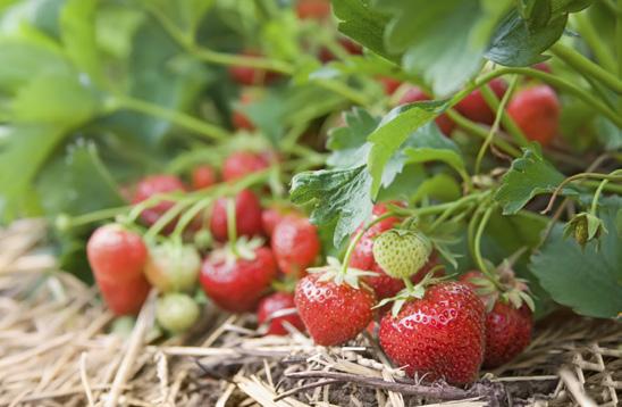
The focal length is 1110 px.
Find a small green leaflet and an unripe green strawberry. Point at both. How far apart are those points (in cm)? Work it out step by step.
Small green leaflet: at (397, 134), depth ≈ 35.2 cm
Unripe green strawberry: at (401, 252), depth ≈ 37.5 cm
Gap across the image ≈ 3.8 cm
Depth gap = 37.5 - 35.2 = 2.3 cm
Total distance = √(gap across the image² + depth gap²) = √(3.8² + 2.3²) = 4.4 cm
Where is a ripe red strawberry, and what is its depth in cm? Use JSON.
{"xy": [438, 334], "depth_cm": 36.8}
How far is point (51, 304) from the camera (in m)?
0.548
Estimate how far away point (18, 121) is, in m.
0.544
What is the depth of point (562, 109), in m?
0.491
